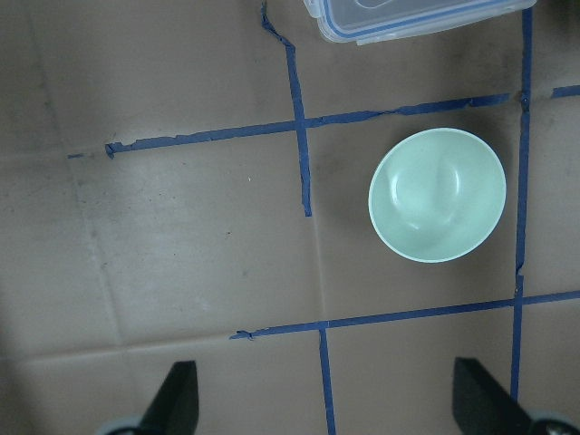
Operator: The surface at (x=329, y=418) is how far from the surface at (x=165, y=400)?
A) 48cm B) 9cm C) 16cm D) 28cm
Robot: A) 48cm
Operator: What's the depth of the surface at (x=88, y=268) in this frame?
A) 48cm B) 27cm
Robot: A) 48cm
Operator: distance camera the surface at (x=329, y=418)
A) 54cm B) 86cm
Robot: A) 54cm
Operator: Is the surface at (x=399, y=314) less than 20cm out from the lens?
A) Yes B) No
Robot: B) No
